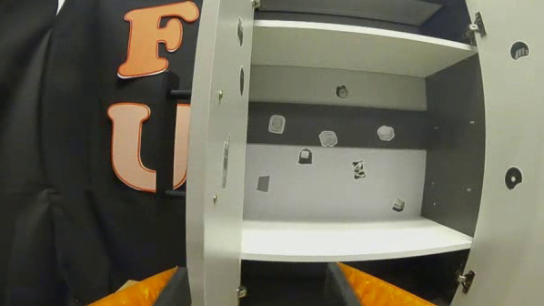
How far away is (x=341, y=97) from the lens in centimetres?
73.3

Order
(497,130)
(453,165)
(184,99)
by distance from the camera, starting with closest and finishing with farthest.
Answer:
1. (497,130)
2. (453,165)
3. (184,99)

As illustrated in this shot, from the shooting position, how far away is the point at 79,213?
0.859m

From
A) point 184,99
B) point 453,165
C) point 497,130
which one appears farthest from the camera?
point 184,99

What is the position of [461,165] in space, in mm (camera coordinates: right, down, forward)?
(427, 38, 555)

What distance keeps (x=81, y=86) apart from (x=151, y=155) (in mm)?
402

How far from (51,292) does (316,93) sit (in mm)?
1164

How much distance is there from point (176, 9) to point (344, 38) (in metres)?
0.704

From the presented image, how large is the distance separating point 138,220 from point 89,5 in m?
0.972

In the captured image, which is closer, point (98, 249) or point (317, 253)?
point (317, 253)

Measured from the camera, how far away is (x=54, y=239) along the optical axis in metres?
0.773

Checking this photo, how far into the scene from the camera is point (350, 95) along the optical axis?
2.404 feet

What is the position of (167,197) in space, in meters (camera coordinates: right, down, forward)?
(-0.333, 0.166, 0.887)

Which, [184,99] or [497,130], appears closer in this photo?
[497,130]

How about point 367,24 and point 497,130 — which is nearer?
point 497,130

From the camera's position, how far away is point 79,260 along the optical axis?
2.774 feet

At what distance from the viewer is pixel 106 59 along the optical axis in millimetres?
874

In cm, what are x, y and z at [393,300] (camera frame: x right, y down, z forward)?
(5.4, 7.4, 10.5)

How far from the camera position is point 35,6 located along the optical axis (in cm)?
68.1

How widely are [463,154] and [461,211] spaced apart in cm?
14.4

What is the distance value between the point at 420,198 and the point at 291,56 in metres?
0.576

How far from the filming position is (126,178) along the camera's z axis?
0.880 m

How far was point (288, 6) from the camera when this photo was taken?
69.5 centimetres
